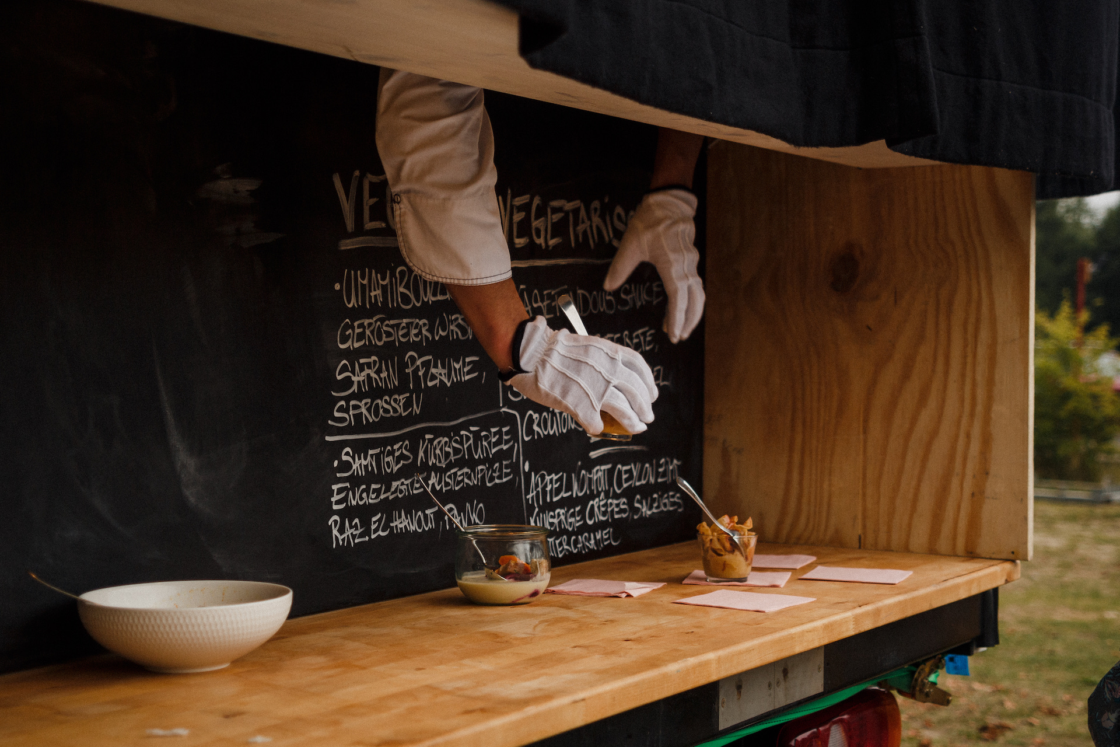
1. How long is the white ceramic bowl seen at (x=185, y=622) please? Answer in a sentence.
It comes to about 0.20 m.
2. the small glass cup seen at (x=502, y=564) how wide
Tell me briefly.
About 0.12 m, judging by the image.
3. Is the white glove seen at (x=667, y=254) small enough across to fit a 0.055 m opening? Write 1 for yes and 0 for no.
0
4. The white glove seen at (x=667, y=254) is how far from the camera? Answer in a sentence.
It's roughly 2.01 m from the lens.
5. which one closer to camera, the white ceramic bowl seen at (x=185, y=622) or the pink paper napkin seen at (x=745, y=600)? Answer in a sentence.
The white ceramic bowl is the nearer one.
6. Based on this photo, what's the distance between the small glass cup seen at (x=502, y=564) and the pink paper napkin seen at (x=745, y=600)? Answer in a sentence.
My estimate is 0.30 m.
